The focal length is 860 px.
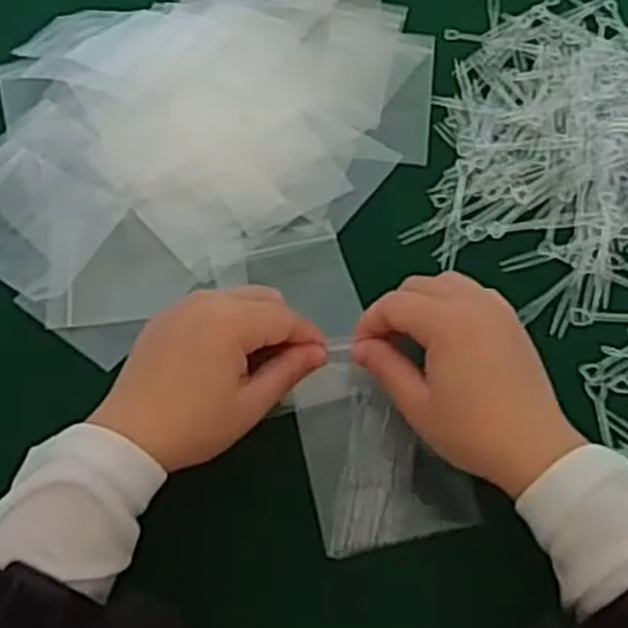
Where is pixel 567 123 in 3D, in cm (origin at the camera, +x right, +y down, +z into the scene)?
(17.4, -13.1, 57.9)

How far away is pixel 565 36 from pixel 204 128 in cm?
28.6

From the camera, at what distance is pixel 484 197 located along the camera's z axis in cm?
56.0

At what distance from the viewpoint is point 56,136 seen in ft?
1.880

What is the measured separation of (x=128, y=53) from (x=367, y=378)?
30.0 cm

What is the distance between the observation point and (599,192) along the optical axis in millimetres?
553

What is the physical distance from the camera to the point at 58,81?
592 mm

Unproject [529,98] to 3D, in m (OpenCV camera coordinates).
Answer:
(0.154, -0.154, 0.601)

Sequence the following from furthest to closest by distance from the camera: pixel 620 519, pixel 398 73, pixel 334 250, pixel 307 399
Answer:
pixel 398 73, pixel 334 250, pixel 307 399, pixel 620 519

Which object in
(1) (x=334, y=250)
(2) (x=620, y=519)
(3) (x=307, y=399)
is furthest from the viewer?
(1) (x=334, y=250)

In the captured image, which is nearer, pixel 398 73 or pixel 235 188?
pixel 235 188

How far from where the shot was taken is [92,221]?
53.1 centimetres

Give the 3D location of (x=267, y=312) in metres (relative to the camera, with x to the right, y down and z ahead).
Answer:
(-0.023, -0.002, 0.425)

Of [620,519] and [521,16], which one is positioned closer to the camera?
[620,519]

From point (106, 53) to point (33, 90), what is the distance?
2.27 inches

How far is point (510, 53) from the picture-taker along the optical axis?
2.070 ft

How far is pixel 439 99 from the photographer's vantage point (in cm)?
60.8

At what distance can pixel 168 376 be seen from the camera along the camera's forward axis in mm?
403

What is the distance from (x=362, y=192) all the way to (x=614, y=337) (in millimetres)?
180

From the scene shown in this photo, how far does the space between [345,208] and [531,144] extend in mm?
137

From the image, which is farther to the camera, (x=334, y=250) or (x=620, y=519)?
(x=334, y=250)

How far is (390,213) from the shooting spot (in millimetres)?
557

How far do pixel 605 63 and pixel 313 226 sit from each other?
0.253 m
